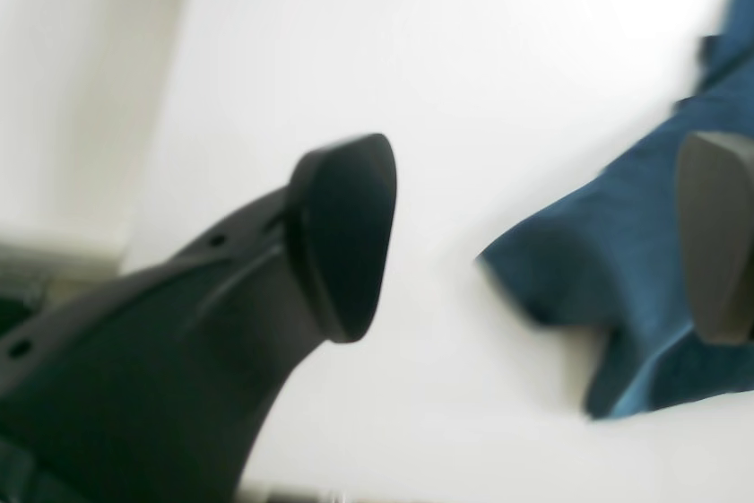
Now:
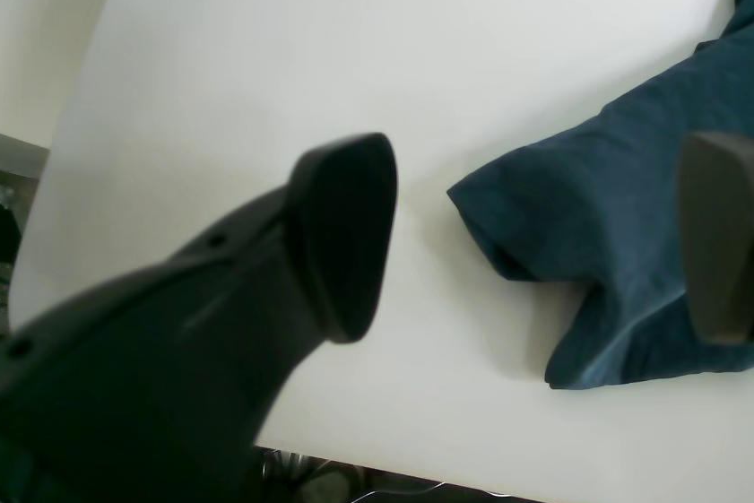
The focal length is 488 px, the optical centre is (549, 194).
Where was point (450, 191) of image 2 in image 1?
[478, 258]
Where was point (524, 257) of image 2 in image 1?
[550, 306]
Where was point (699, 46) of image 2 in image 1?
[677, 104]
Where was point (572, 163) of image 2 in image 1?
[581, 224]
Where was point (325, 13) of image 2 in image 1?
[352, 118]
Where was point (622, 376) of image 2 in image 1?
[651, 404]
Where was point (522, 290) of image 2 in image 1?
[552, 339]
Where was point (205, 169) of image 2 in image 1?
hidden
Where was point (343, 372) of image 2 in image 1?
[404, 432]
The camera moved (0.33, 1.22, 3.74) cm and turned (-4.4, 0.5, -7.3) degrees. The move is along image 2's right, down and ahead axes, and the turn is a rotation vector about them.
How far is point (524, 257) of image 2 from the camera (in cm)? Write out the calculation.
Same point in image 1: (550, 306)
Lens distortion: small
Corrected for the turn = (550, 306) rotated by (4.4, -0.5, 7.3) degrees = (534, 266)
Disparity in x = 534 − 524 = 10 px
Pixels from centre = 534 − 549 = -15 px
Depth = (focal length × move right − pixels from centre × move ahead) / disparity = (488 × 0.33 − (-15) × 3.74) / 10 = (161.04 − (-56.1)) / 10 = 217.14 / 10 = 21.7 cm
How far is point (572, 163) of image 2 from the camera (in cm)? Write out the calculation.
Same point in image 1: (581, 224)
Lens distortion: small
Corrected for the turn = (581, 224) rotated by (4.4, -0.5, 7.3) degrees = (575, 190)
Disparity in y = 190 − 163 = 27 px
Pixels from centre = 190 − 194 = -4 px
Depth = (focal length × move down − pixels from centre × move ahead) / disparity = (488 × 1.22 − (-4) × 3.74) / 27 = (595.36 − (-14.96)) / 27 = 610.32 / 27 = 22.6 cm
